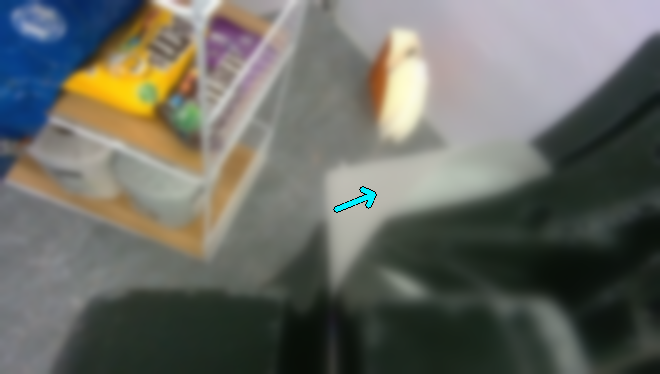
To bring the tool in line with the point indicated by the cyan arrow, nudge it right.
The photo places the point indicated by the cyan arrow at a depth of 11.0 cm.
